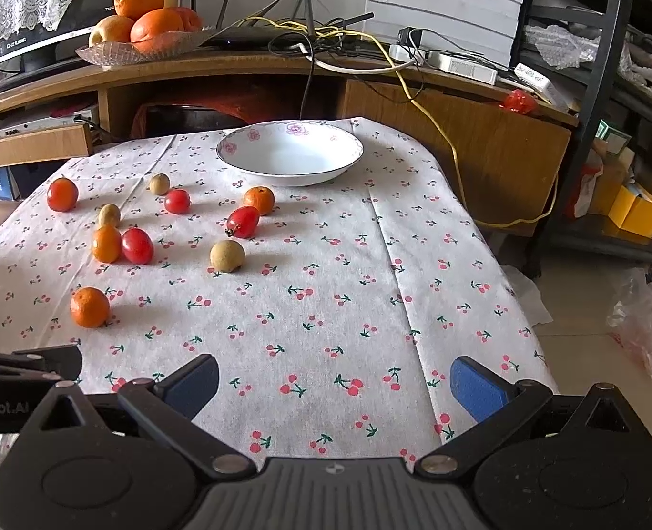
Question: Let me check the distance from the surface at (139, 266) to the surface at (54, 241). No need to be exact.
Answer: 5 in

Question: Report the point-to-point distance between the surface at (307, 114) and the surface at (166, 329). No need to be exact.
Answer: 22 in

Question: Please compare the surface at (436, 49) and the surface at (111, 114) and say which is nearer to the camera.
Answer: The surface at (111, 114)

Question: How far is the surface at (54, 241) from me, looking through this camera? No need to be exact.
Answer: 12 in

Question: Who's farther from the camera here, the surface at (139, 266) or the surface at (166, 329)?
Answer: The surface at (139, 266)

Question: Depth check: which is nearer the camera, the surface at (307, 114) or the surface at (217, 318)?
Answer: The surface at (217, 318)

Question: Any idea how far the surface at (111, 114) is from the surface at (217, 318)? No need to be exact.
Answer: 19 in

